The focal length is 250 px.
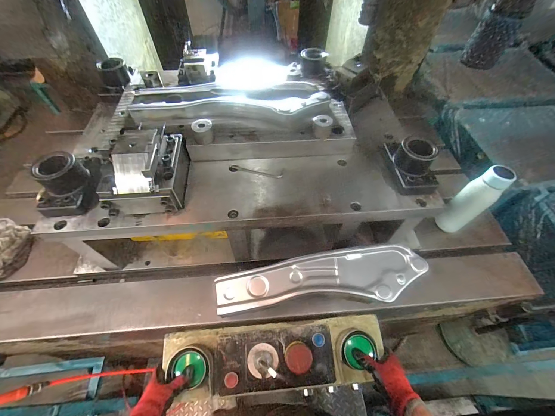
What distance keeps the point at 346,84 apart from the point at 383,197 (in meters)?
0.298

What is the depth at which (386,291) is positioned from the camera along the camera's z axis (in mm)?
514

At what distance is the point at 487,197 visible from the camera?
1.943 feet

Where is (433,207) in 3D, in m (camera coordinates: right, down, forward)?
(0.309, 0.000, 0.498)

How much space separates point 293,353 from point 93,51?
110.0 cm

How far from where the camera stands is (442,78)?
2112 millimetres

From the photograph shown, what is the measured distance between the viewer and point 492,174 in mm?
570

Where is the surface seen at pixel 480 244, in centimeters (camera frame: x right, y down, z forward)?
(57.0, 10.2, 70.4)

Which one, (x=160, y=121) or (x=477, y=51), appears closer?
(x=477, y=51)

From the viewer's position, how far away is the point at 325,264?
21.42 inches

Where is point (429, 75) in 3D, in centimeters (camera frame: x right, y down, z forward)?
(130.6, -113.6, 215.4)

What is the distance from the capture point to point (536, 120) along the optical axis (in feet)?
6.003

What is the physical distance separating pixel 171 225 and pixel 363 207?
375mm

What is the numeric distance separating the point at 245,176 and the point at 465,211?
575 millimetres

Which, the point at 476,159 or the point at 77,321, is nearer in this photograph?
the point at 77,321

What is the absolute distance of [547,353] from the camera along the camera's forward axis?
1.417 m

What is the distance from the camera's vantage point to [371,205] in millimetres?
505

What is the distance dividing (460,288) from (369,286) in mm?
318

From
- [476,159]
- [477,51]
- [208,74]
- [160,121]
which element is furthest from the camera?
[476,159]

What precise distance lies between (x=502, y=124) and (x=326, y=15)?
1.581m

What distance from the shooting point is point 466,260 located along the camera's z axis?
660 millimetres

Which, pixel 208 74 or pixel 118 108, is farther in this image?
pixel 208 74

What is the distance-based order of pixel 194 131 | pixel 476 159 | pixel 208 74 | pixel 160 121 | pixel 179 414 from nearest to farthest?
pixel 194 131
pixel 160 121
pixel 208 74
pixel 179 414
pixel 476 159
